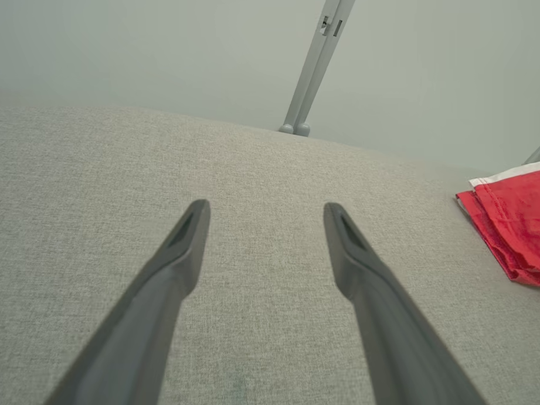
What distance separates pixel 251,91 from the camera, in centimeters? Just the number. 66.0
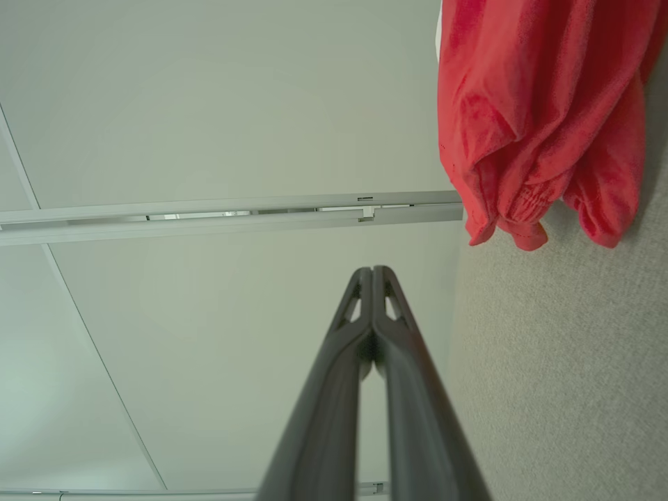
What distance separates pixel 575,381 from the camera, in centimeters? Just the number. 18.5
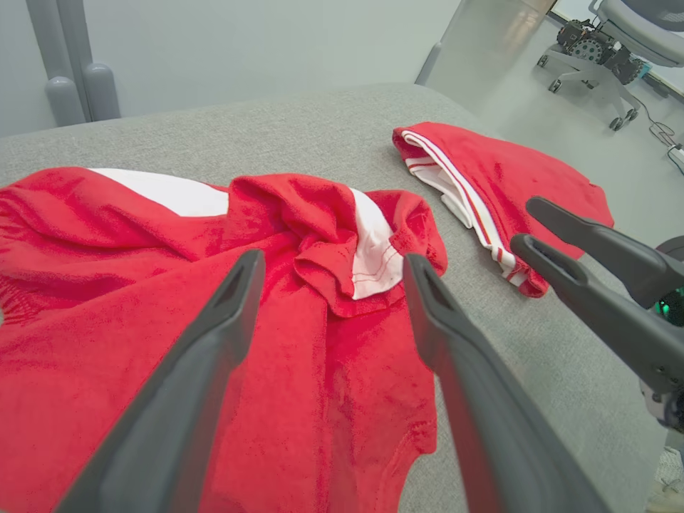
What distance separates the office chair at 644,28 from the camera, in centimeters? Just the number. 143.4
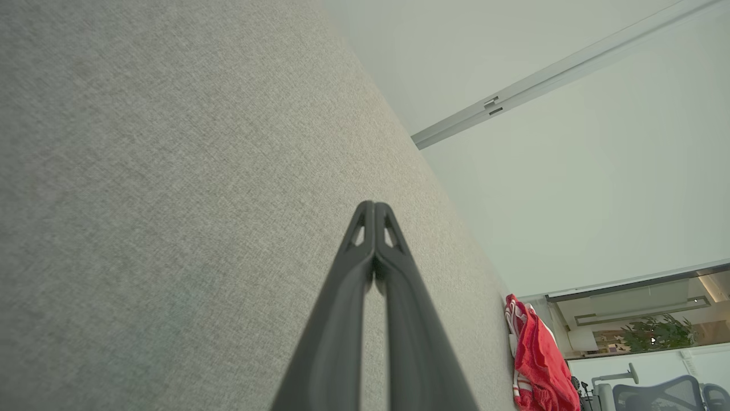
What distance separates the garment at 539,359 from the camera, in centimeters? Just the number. 41.3
